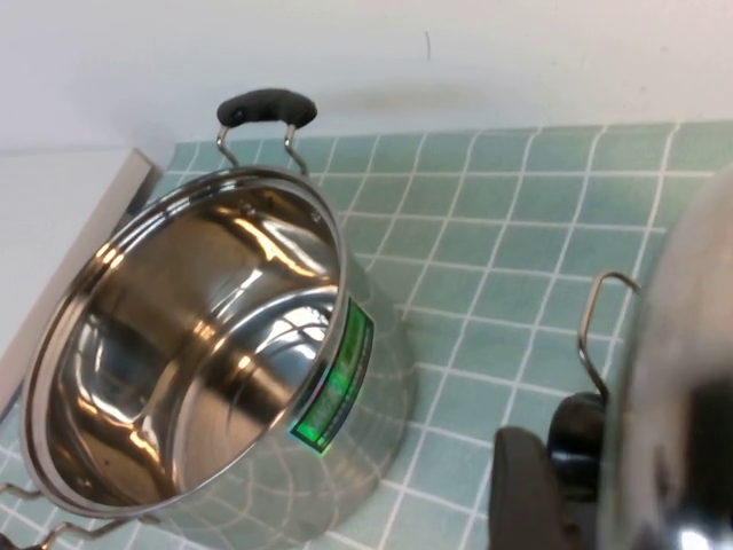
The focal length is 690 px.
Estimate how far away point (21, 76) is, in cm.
74.0
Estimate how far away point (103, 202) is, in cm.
81.5
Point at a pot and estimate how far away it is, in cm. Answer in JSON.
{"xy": [220, 389], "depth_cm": 53.7}
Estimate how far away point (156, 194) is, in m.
0.72
